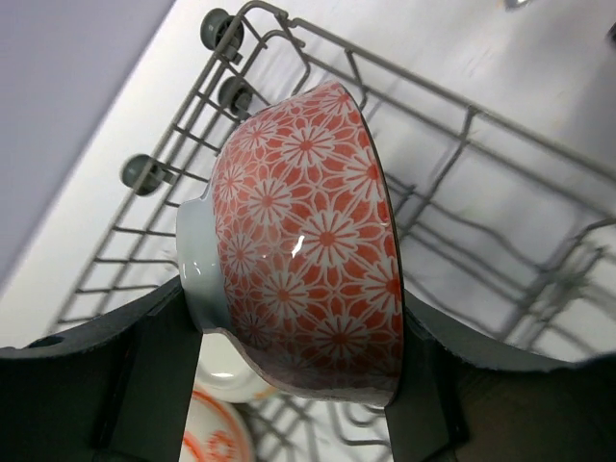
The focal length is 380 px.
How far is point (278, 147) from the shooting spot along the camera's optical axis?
0.100m

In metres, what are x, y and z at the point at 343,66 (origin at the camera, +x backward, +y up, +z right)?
(-0.334, 0.149, 0.033)

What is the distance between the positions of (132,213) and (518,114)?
1.202 ft

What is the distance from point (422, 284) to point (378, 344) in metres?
0.216

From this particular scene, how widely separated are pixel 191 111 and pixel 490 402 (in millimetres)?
386

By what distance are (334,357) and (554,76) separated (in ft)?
0.977

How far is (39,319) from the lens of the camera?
418 millimetres

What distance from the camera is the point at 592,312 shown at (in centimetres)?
25.6

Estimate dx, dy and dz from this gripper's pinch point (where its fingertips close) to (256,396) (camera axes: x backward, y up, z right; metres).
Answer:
(-0.129, -0.103, -0.031)

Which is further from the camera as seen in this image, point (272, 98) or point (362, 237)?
point (272, 98)

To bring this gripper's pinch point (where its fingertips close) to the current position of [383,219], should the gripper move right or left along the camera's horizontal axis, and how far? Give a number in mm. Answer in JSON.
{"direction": "right", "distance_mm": 24}

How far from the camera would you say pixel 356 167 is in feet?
0.304

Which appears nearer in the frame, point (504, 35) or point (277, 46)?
point (504, 35)

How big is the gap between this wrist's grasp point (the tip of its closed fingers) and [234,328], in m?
0.049

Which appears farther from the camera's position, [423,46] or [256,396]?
[423,46]

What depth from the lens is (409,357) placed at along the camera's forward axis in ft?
0.308

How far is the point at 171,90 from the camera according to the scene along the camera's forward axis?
391mm

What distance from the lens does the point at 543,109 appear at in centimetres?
27.9

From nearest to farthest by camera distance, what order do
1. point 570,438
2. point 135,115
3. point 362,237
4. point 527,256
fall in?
point 570,438 → point 362,237 → point 527,256 → point 135,115

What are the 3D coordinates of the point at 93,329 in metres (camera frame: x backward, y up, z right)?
(-0.085, -0.022, -0.048)

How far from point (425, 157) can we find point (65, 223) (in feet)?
1.272

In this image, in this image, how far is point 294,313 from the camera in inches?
3.62

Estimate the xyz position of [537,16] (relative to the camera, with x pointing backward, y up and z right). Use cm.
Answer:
(-28.7, 16.7, 17.8)

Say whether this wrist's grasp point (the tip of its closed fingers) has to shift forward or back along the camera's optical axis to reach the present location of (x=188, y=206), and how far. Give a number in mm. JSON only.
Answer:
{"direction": "back", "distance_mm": 35}

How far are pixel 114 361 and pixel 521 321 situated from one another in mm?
276

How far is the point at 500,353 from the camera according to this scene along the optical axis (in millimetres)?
70

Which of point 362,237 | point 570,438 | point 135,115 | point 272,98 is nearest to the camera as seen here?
point 570,438
